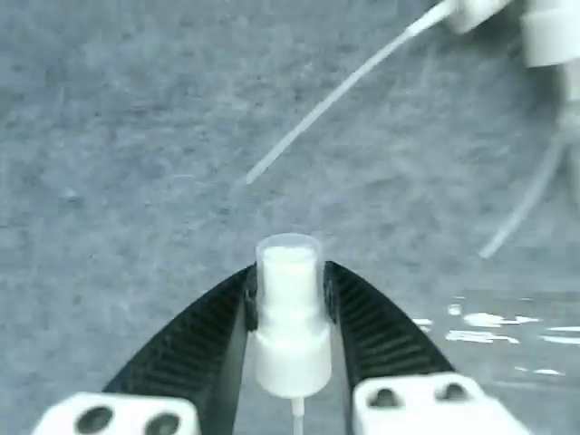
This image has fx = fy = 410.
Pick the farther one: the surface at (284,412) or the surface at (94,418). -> The surface at (284,412)
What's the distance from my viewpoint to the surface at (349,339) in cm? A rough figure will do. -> About 10 centimeters
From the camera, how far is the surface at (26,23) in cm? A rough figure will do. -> About 17 centimeters
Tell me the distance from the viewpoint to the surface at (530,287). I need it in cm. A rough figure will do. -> About 17 centimeters
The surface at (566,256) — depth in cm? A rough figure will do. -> About 17 centimeters
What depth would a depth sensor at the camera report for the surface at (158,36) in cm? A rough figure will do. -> About 17 centimeters
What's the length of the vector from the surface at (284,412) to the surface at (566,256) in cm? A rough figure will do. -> About 14 centimeters
